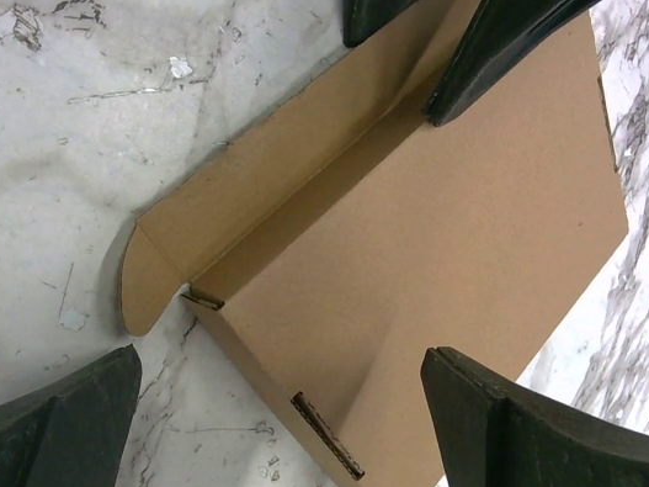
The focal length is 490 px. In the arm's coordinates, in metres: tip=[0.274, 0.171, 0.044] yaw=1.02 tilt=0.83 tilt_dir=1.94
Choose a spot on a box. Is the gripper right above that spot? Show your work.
Box: at (356, 237)
Where the gripper would land: (280, 354)
Gap right in the picture ≈ 0.029 m
Gap up in the picture ≈ 0.034 m
Picture right, in the arm's axes = (cos(yaw), sin(yaw)) = (cos(1.02), sin(1.02)) = (0.523, 0.852)
Picture up, in the arm's axes = (-sin(yaw), cos(yaw)) = (-0.852, 0.523)
Move = gap right × picture right + gap up × picture up = 0.029 × (0.523, 0.852) + 0.034 × (-0.852, 0.523) = (-0.014, 0.042) m
Goal = tip + move = (0.274, 0.171) + (-0.014, 0.042) = (0.260, 0.213) m
Length of the move = √((-0.014)² + 0.042²) = 0.044 m
Lined up (within 0.02 m)? 0.044 ≥ 0.02, so no
